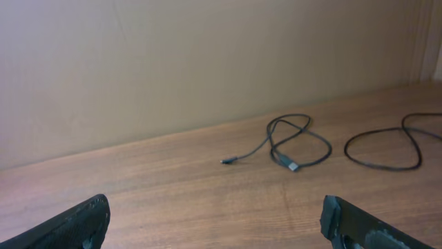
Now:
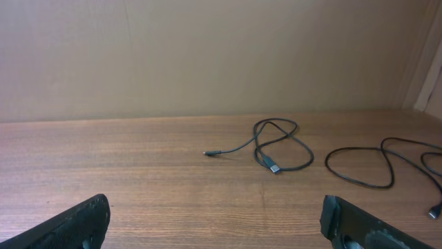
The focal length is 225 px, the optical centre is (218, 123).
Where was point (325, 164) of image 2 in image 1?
[345, 154]
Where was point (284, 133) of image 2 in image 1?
[298, 129]
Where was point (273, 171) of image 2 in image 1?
[292, 169]
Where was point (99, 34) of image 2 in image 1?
[105, 66]
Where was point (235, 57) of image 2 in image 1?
[237, 62]
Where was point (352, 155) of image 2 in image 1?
[372, 140]
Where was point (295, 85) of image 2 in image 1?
[302, 78]
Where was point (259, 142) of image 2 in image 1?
[274, 142]
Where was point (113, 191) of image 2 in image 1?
[140, 212]
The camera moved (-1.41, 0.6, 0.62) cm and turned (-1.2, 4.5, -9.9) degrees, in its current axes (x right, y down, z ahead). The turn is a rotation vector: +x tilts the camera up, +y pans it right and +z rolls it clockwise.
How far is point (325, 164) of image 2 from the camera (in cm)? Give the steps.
Match in image 1: (345, 154)
Lens distortion: small
Without the rotation = (345, 154) rotated by (1.2, -4.5, 9.9) degrees = (316, 167)
Disparity in x = 316 - 325 = -9 px, too small to triangulate
Depth ≈ 41.2 cm
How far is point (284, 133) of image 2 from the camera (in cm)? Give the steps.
Match in image 1: (298, 129)
Lens distortion: small
Without the rotation = (298, 129) rotated by (1.2, -4.5, 9.9) degrees = (277, 136)
Disparity in x = 277 - 284 = -7 px, too small to triangulate
Depth ≈ 52.2 cm
